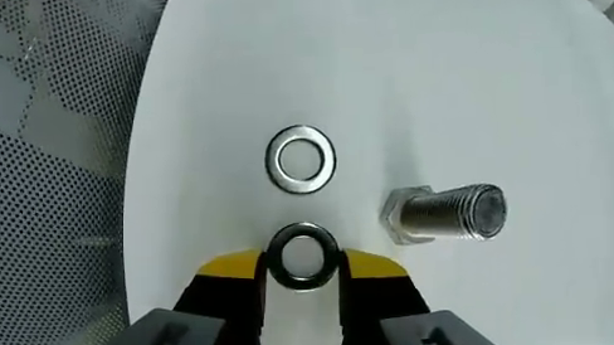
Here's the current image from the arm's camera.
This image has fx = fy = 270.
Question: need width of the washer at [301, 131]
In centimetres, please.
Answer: Roughly 3.6 centimetres.

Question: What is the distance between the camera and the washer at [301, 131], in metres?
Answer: It's 0.141 metres away.

